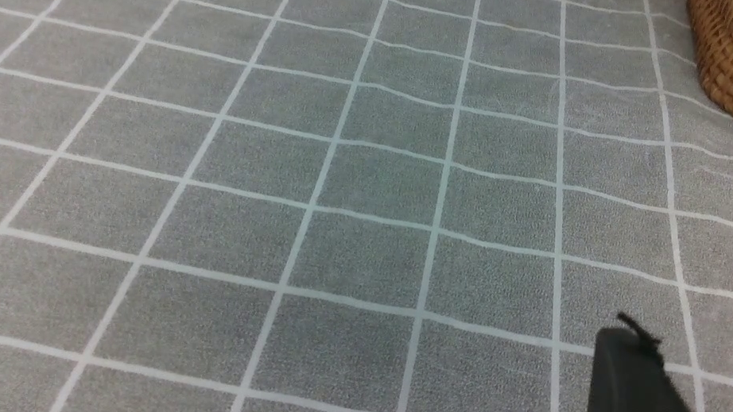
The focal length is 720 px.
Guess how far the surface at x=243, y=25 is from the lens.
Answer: 35.8 centimeters
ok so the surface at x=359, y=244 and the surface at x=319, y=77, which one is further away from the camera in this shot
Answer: The surface at x=319, y=77
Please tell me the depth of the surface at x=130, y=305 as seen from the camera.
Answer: 24.2 centimeters
